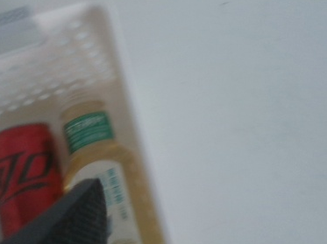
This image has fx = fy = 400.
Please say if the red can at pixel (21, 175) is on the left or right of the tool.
From what I can see, left.

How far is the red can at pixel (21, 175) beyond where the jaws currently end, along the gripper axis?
Roughly 0.185 meters.

